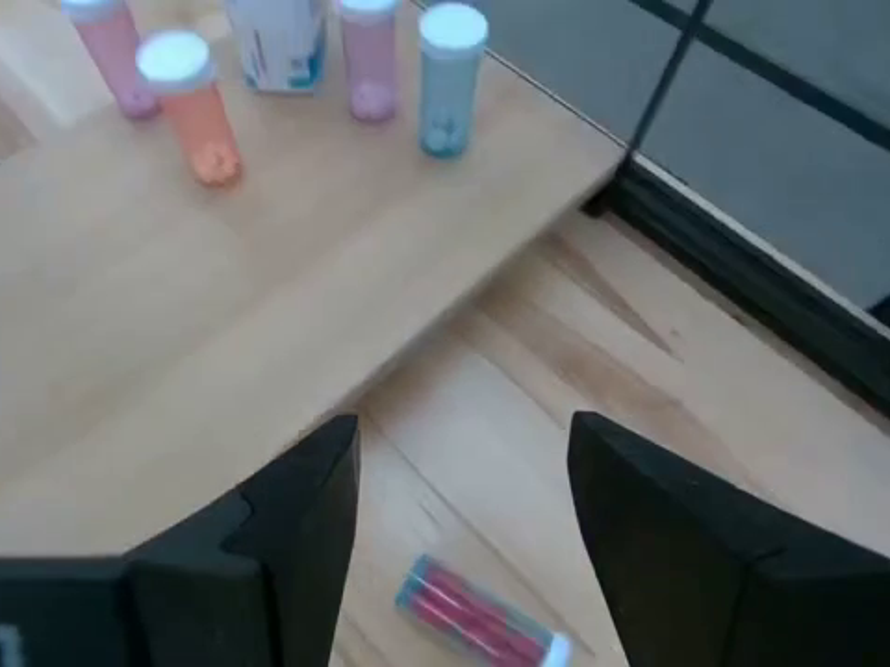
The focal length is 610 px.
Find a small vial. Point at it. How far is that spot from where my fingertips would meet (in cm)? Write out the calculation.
Where the fingertips would meet: at (470, 438), depth ≈ 10.9 cm
Small vial: at (445, 126), depth ≈ 26.9 cm
Ahead = object depth - fingertip depth = 26.9 - 10.9 = 16.0 cm
Right of the fingertips ≈ 0.5 cm
Down from the fingertips ≈ -11.1 cm
Total distance = sqrt(ahead^2 + right^2 + down^2) = sqrt(16.0^2 + 0.5^2 + (-11.1)^2) = 19.5 cm
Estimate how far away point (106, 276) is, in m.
0.252
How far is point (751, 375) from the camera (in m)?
0.285
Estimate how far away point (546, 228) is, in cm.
27.0
